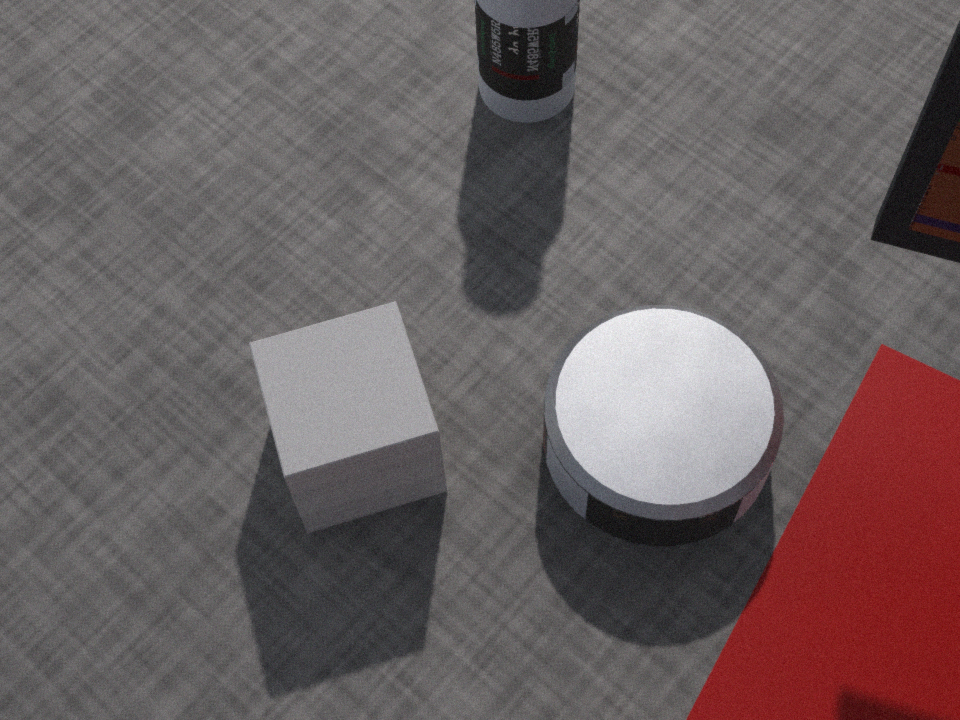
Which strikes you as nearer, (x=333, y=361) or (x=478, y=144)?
(x=333, y=361)

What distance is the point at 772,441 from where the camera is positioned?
45.6 centimetres

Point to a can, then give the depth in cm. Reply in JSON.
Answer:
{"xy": [661, 424], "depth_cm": 45.9}

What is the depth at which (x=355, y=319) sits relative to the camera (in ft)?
1.51

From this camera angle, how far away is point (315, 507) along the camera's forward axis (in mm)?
463

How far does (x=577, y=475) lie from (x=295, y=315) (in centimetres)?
14.1

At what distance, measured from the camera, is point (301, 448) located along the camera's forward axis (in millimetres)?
439

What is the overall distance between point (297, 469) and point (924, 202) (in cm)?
21.4

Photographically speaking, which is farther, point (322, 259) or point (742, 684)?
point (322, 259)

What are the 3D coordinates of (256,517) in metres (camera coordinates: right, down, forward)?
(-0.083, 0.058, 0.485)

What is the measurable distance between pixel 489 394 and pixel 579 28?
188 millimetres

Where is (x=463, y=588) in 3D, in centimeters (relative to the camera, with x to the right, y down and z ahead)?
(-0.6, 8.2, 47.0)

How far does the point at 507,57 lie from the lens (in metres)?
0.53

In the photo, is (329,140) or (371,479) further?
(329,140)

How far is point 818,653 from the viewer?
1.492ft

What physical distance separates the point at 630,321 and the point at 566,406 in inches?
1.65

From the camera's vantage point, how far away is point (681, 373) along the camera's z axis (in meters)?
0.47

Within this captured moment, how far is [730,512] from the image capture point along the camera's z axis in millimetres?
457
